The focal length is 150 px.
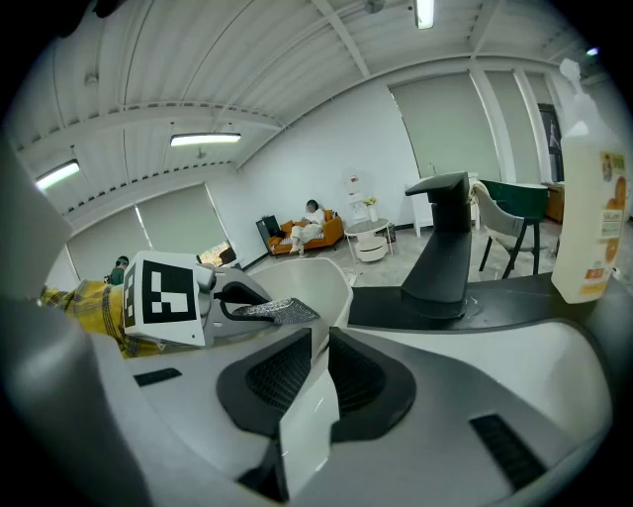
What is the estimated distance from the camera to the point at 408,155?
75.37 inches

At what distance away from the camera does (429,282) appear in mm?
86

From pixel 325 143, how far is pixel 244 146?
193.3 cm

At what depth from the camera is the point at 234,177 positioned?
136.24 inches

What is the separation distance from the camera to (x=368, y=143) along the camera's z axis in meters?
2.095

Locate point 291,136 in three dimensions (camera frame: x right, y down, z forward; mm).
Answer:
(-557, -2417, 2575)

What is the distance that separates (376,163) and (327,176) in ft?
3.031

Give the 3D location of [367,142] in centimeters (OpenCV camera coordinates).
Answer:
(81.8, -187.5, 209.5)

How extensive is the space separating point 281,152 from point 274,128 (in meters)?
0.558

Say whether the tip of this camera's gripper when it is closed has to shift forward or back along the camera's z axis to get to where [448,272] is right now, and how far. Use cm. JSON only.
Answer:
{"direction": "back", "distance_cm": 2.2}

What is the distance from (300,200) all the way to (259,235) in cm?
168.5

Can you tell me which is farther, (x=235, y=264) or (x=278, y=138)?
(x=235, y=264)

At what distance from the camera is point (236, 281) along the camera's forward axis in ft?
0.650

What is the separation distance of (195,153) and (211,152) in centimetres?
35.9

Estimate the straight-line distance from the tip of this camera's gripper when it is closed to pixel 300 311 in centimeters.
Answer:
10.7

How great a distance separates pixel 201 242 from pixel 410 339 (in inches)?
157.03

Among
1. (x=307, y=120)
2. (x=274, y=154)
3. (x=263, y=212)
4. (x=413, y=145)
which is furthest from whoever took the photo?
(x=263, y=212)

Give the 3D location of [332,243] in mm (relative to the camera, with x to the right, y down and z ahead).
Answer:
(262, -201, 2708)

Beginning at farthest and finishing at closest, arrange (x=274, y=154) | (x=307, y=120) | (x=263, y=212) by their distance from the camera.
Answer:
(x=263, y=212)
(x=274, y=154)
(x=307, y=120)

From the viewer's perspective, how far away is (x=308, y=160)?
2692mm

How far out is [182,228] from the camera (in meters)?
2.601

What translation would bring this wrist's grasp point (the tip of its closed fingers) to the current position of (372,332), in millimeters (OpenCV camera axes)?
(92, 70, 106)

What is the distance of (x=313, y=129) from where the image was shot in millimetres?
2349

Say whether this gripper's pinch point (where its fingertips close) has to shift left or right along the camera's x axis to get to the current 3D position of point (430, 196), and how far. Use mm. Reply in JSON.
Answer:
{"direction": "right", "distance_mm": 124}

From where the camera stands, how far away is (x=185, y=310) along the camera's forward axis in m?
0.105

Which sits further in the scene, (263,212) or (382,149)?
(263,212)

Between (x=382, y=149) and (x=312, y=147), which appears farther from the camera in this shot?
(x=312, y=147)
